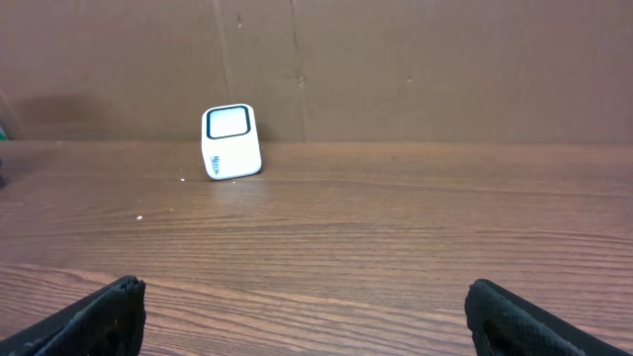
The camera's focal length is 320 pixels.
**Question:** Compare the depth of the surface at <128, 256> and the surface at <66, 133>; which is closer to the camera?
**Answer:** the surface at <128, 256>

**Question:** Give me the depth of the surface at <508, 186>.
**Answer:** 44.3cm

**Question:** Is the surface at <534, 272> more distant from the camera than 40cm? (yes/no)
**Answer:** no

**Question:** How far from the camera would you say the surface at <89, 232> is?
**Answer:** 42.5cm

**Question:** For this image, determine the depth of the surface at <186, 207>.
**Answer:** 46.3cm

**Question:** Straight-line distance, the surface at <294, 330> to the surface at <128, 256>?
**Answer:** 22.9cm

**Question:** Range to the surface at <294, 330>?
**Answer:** 27.5cm

